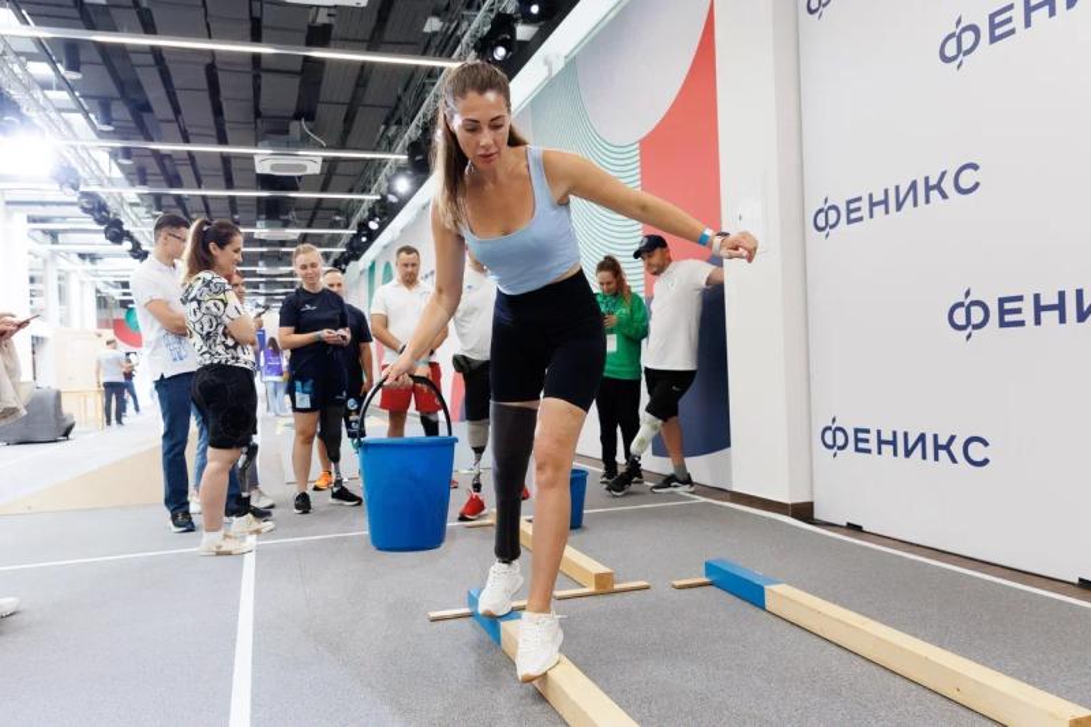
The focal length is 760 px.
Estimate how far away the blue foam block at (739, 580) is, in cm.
236.9
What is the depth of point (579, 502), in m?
3.248
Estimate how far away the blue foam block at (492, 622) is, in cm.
205.5
